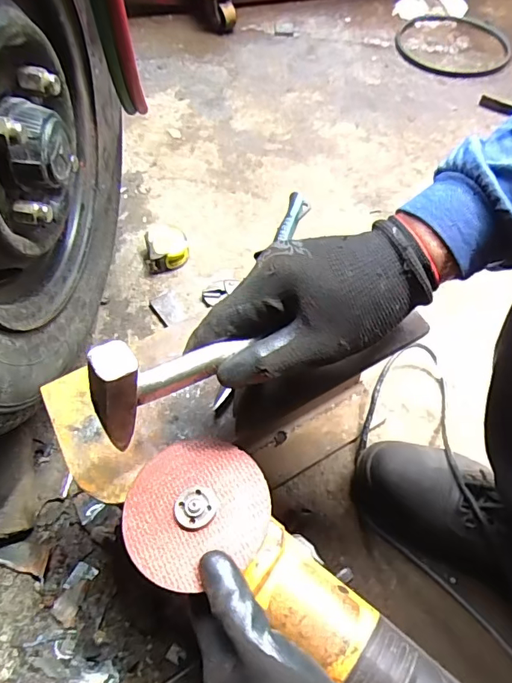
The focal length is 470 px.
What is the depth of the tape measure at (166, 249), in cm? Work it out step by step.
Edges: (166, 224), (166, 272)
Physical span ~ 7.7 cm
Apparent span = 272 - 224 = 48 px
Depth = focal length * physical span / apparent span = 470 * 7.7 / 48 = 75.4 cm
